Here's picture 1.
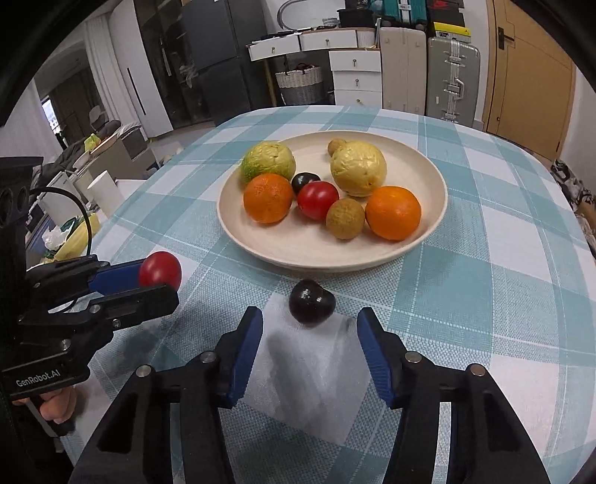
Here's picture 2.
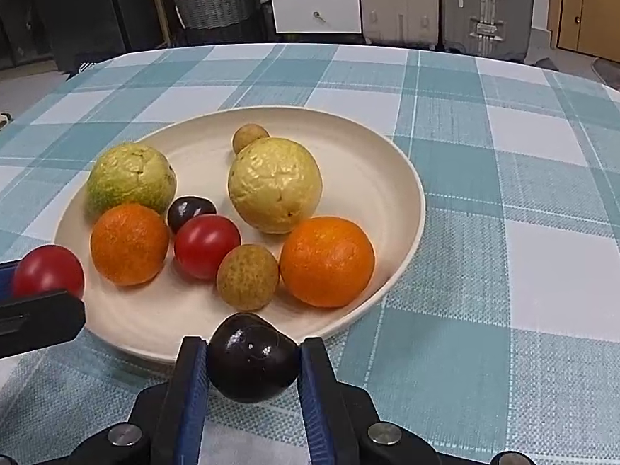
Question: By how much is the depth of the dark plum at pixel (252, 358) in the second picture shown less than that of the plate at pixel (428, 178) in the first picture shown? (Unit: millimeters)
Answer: 65 mm.

